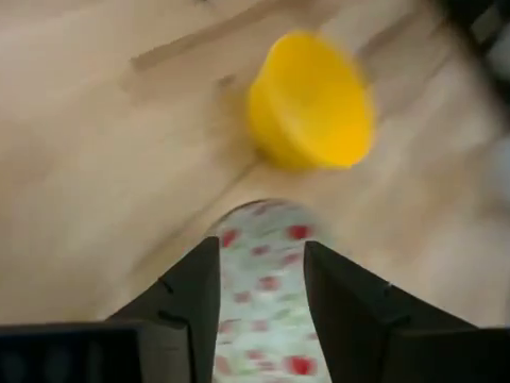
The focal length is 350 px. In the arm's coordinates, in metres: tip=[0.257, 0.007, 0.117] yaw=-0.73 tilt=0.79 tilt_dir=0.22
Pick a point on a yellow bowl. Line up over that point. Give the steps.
Yellow bowl: at (309, 102)
Spot straight below the gripper: (151, 271)
Offset right in the image ~ 0.132 m
Offset up in the image ~ 0.150 m
Image right, in the arm's axes = (cos(yaw), sin(yaw)) = (cos(-0.73), sin(-0.73)) = (0.745, -0.667)
Image up, in the arm's axes = (-sin(yaw), cos(yaw)) = (0.667, 0.745)
Move = offset right * image right + offset up * image up = 0.132 * (0.745, -0.667) + 0.150 * (0.667, 0.745) = (0.198, 0.024) m
New position = tip + move = (0.257, 0.007) + (0.198, 0.024) = (0.455, 0.031) m
Distance to move = sqrt(0.198**2 + 0.024**2) = 0.199 m
Already lined up (within 0.02 m)? 0.199 >= 0.02, so no
